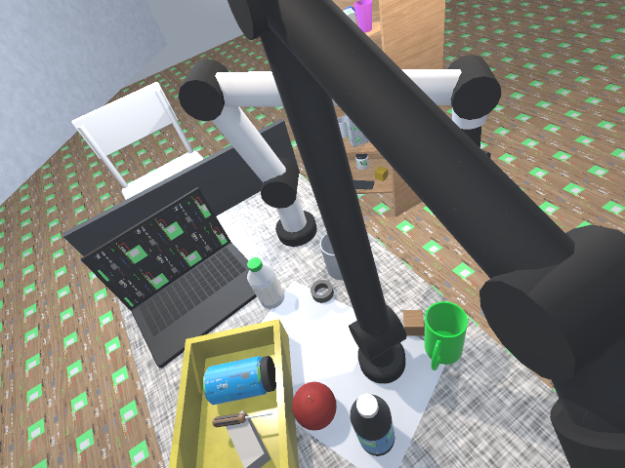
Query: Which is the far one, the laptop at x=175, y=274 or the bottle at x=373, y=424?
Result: The laptop.
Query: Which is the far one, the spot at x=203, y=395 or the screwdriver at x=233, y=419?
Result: The spot at x=203, y=395.
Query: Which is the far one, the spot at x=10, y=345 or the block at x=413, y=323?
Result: The spot at x=10, y=345.
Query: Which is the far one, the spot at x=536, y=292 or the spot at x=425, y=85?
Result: The spot at x=425, y=85.
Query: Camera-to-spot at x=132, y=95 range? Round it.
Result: Approximately 1.73 m.
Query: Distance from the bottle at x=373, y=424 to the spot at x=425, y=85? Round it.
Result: Approximately 0.57 m.
